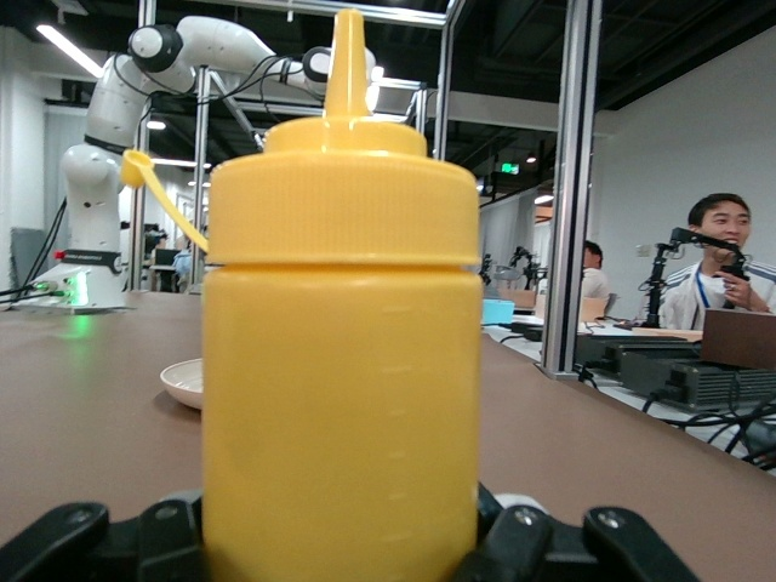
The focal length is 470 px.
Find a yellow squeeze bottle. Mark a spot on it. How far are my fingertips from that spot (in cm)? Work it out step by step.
Where the fingertips would meet: pixel (360, 464), depth ~ 16.4 cm
Yellow squeeze bottle: pixel (341, 421), depth ~ 8.6 cm
Ahead = object depth - fingertip depth = 8.6 - 16.4 = -7.8 cm
Right of the fingertips ~ 0.2 cm
Down from the fingertips ~ -3.6 cm
Total distance = sqrt(ahead**2 + right**2 + down**2) = sqrt((-7.8)**2 + 0.2**2 + (-3.6)**2) = 8.6 cm
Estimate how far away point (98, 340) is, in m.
0.784
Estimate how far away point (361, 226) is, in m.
0.086
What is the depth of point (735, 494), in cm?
35.0
